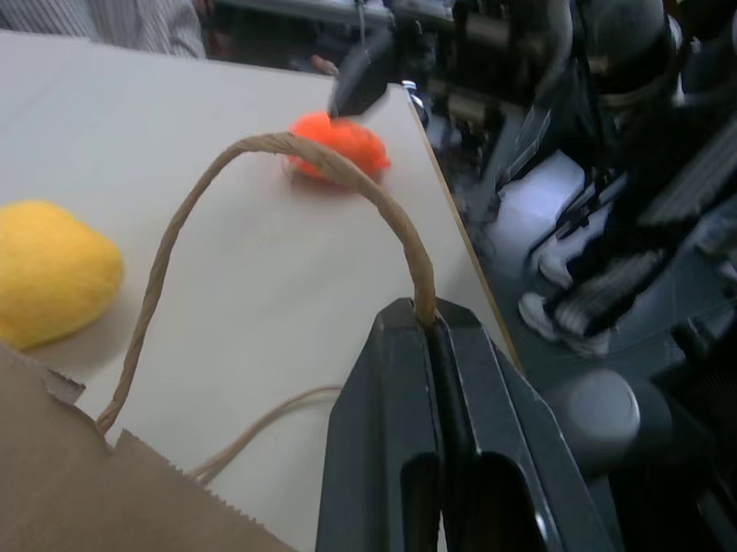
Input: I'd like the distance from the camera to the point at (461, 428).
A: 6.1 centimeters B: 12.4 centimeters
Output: A
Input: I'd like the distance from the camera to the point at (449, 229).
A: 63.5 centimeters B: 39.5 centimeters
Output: B
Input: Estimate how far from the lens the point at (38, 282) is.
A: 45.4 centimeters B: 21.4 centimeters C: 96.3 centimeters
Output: B
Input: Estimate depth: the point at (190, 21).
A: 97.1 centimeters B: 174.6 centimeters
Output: A
